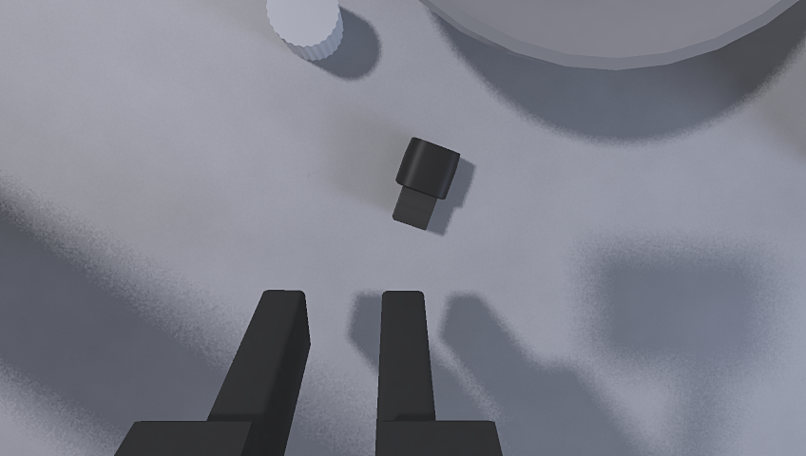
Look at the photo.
Prompt: Is the gripper more to the left than the plug is?
A) Yes B) No
Response: A

Prompt: Relative to the hand, does the cap fall on the left or right?
A) right B) left
Response: B

Prompt: How far must the end effector move forward until its tips are level with the cap?
A) 3 in B) 2 in
Response: B

